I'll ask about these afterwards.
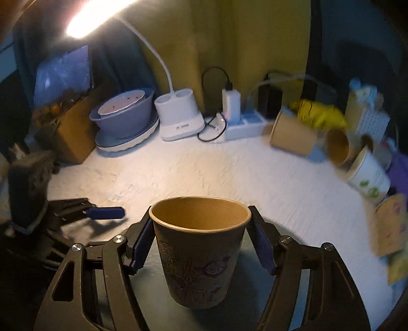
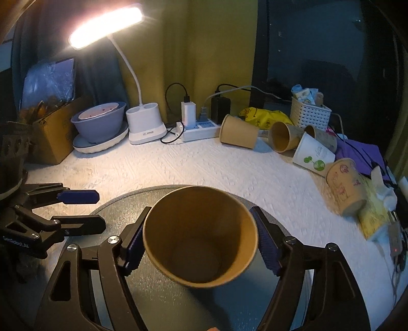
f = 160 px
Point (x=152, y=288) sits 12.0 cm from the camera.
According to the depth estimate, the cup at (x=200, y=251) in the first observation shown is 7.4 cm from the camera.
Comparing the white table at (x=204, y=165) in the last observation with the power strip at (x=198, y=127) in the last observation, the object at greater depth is the power strip.
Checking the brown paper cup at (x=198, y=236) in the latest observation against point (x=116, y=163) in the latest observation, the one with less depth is the brown paper cup at (x=198, y=236) in the latest observation.
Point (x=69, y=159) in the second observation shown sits 30.8 cm from the camera.
